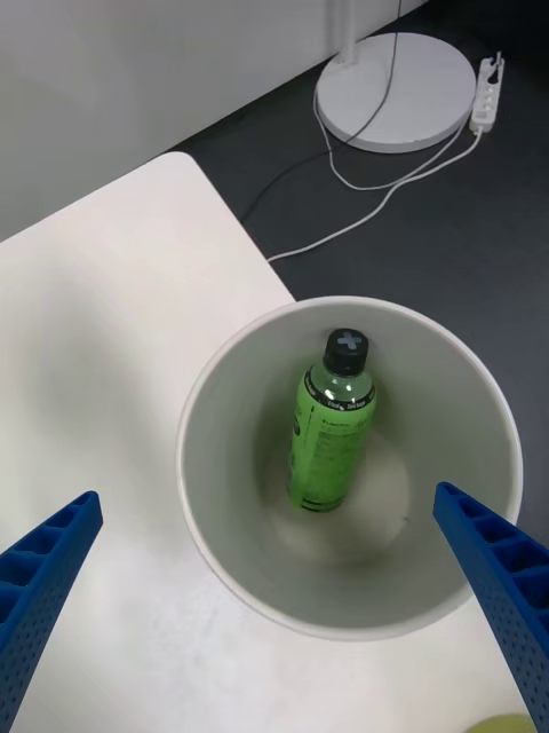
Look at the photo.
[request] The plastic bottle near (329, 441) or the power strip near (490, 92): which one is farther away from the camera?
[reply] power strip
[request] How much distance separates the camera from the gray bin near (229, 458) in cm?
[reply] 37.7
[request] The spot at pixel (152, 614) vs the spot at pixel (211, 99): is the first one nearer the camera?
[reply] Yes.
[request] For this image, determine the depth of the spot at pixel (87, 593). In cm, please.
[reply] 48.2
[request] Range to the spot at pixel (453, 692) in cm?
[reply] 40.9
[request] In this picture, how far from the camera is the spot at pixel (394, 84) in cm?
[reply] 165.7
